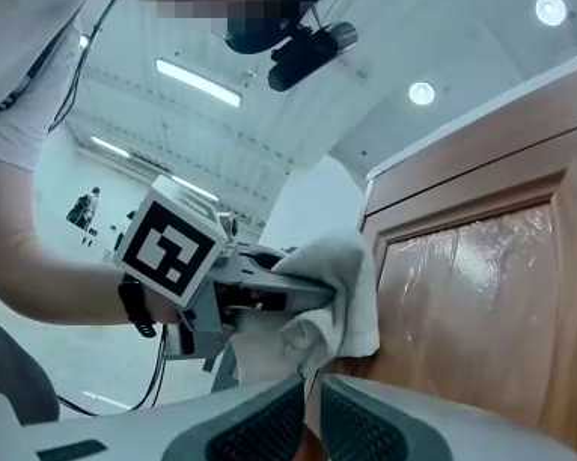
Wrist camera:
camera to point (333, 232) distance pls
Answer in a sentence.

The z-distance from the camera to point (333, 232) is 20.9 centimeters.

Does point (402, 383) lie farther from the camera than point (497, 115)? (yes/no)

no

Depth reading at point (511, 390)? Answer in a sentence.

Judging by eye, point (511, 390) is 7.2 centimeters from the camera.

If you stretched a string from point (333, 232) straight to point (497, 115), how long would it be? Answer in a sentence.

Measured point to point, point (333, 232) and point (497, 115) are 20.8 centimeters apart.

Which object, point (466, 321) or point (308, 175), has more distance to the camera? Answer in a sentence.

Checking point (466, 321) against point (308, 175), the farther from the camera turns out to be point (308, 175).

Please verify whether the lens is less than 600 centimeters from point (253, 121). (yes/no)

yes

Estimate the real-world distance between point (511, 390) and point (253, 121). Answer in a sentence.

Measured point to point, point (511, 390) and point (253, 121) are 385.2 centimeters apart.

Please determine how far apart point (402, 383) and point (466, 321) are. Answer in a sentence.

Going straight from point (402, 383) to point (466, 321) covers 7.1 centimeters.

